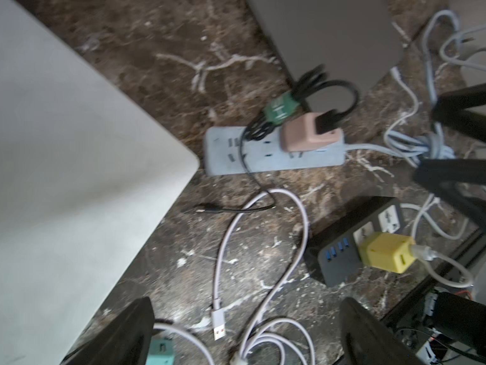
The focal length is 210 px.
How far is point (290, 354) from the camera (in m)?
0.266
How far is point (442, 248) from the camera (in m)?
0.390
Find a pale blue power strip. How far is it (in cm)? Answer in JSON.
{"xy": [266, 157], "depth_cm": 22.6}
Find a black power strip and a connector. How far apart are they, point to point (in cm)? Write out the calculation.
Black power strip: at (333, 261), depth ~ 25.5 cm
Connector: at (217, 316), depth ~ 22.4 cm
Difference in the image plane ~ 14.2 cm
Depth difference = 25.5 - 22.4 = 3.1 cm
Total distance = sqrt(difference in the image plane**2 + depth difference**2) = sqrt(14.2**2 + 3.1**2) = 14.5 cm
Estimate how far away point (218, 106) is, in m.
0.234
